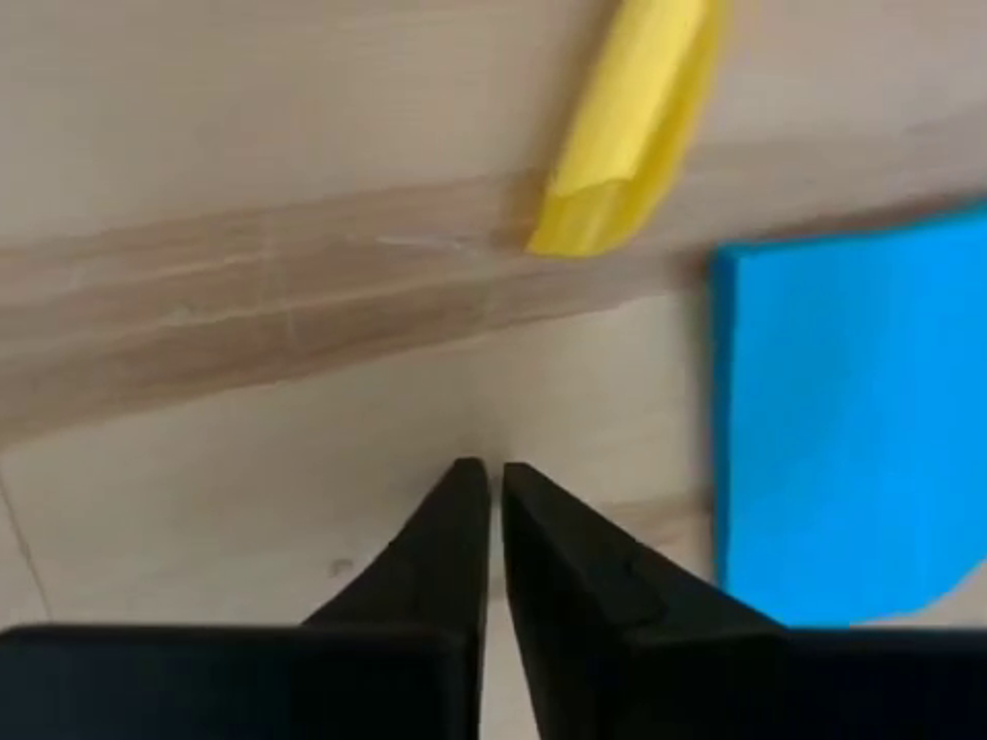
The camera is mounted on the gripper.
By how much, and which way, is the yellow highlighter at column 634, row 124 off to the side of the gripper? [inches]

0.7 to the right

